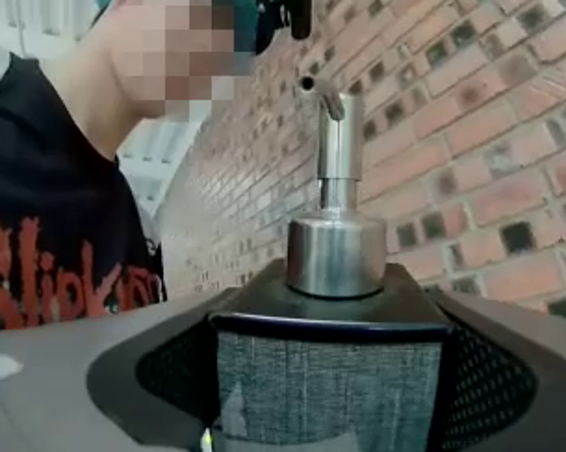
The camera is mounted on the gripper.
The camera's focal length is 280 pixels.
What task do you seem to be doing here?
It isn't certain, but I seem to be handling or reaching for a pump dispenser.

Given the spot at (277, 247) and the metal pump near (336, 188), return the one farther from the camera.
the spot at (277, 247)

Given the spot at (253, 221) and the spot at (392, 86), return the one farther from the camera.
the spot at (253, 221)

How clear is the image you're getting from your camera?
It's lit well enough to see, but it looks rather soft and low in detail, and the person's face is pixelated.

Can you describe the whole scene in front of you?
A shiny metal pump top stands in the middle, above a dark, angular piece with a grey, fabric-like front panel. A person in a black shirt with red lettering is on the left, with their face pixelated. A brick wall with reddish and dark bricks slants across the background on the right.

